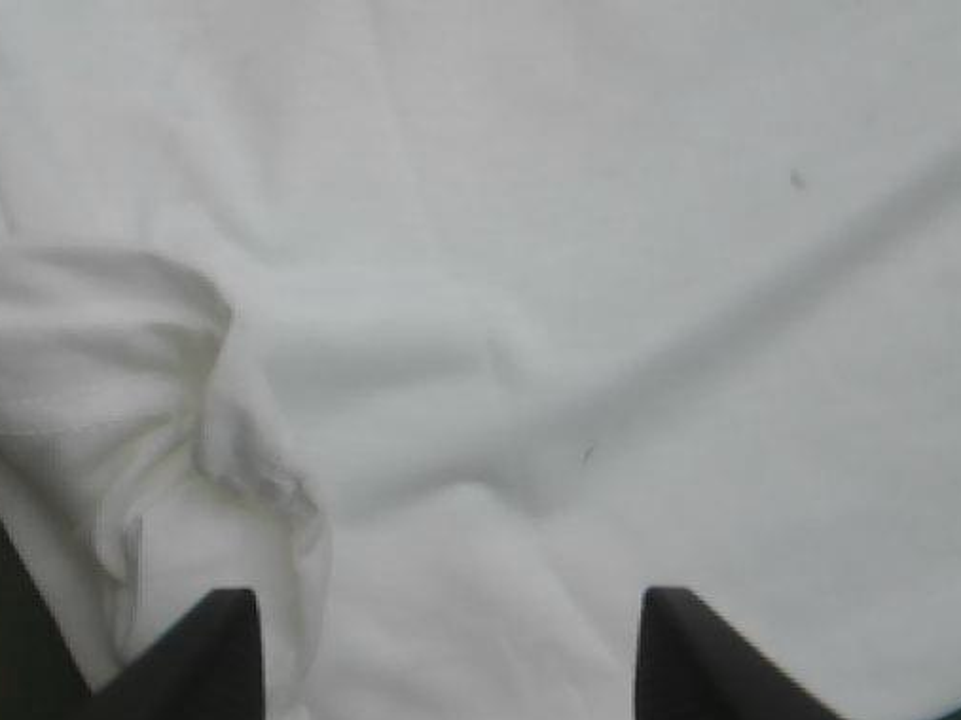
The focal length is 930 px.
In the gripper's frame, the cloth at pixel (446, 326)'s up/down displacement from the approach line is 1.6 cm up.
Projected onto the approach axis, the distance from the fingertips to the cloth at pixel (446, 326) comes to 9.8 cm.
